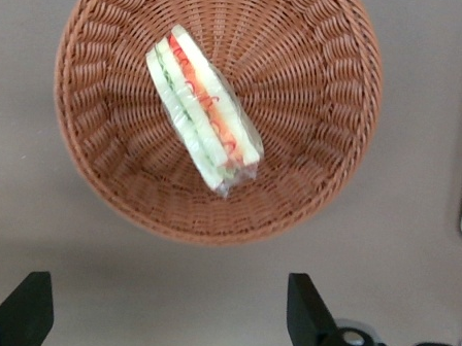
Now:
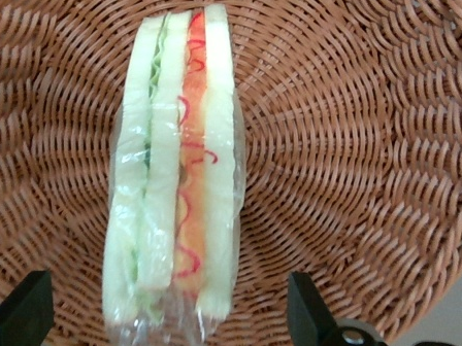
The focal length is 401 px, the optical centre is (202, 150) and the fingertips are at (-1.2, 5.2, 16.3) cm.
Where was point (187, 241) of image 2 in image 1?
[225, 139]
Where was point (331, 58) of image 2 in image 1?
[275, 25]
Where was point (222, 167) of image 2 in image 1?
[222, 100]
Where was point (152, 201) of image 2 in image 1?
[201, 131]
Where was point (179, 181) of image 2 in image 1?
[208, 117]
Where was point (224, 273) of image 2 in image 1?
[247, 142]
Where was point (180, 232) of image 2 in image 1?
[220, 137]
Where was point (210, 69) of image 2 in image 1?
[191, 60]
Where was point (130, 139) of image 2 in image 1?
[176, 114]
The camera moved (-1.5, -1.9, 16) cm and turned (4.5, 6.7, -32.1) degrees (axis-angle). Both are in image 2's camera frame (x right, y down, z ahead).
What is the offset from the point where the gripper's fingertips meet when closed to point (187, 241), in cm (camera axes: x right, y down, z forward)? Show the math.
Match in image 1: (225, 139)
Lens distortion: small
Corrected for the turn = (225, 139) rotated by (-4.5, -6.7, 32.1) degrees = (174, 170)
Disparity in y = 170 − 241 = -71 px
Pixels from centre = 170 − 150 = 20 px
Depth = (focal length × move down − pixels from centre × move ahead) ÷ disparity = (401 × (-1.9) − 20 × 16) ÷ (-71) = (-761.9 − 320) ÷ (-71) = -1081.9 ÷ (-71) = 15.2 cm
Right of the camera = (x − centre x) × depth ÷ focal length = (187 − 202) × 15.2 ÷ 401 = -0.6 cm
Down from the camera = (y − centre y) × depth ÷ focal length = (241 − 150) × 15.2 ÷ 401 = 3.4 cm
Offset = (right, down, depth) − fingertips = (-0.6, 3.4, 15.2) − (-1.2, 5.2, 16.3) = (0.6, -1.8, -1.1) cm
Between the fingers? no
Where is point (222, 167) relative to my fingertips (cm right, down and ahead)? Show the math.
Match in image 1: (222, 100)
Lens distortion: small, but the point shifts too little to triangulate reliably
Depth ≈ 16.0 cm
Right of the camera = (x − centre x) × depth ÷ focal length = (222 − 202) × 16.0 ÷ 401 = 0.8 cm
Down from the camera = (y − centre y) × depth ÷ focal length = (167 − 150) × 16.0 ÷ 401 = 0.7 cm
Offset = (right, down, depth) − fingertips = (0.8, 0.7, 16.0) − (-1.2, 5.2, 16.3) = (2.0, -4.5, -0.3) cm
Between the fingers? no
